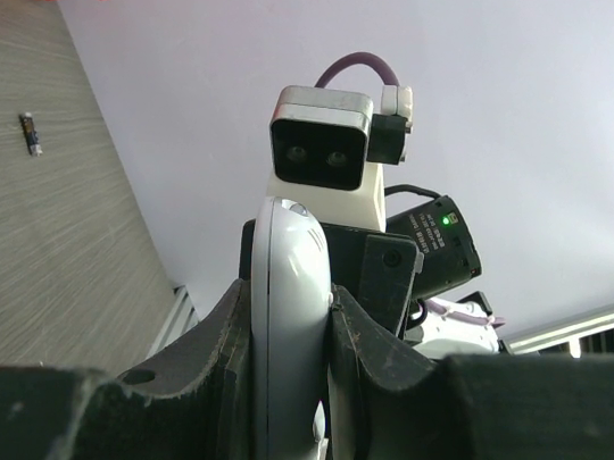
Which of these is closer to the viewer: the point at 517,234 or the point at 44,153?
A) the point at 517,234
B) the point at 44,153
B)
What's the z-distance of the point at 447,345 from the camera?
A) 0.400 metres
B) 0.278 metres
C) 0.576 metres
A)
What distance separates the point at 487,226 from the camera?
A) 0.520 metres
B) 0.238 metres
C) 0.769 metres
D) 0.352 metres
C)
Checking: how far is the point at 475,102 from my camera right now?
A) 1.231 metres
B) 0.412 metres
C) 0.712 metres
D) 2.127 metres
C)
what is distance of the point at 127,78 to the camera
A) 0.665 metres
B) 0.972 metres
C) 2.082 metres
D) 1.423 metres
A)
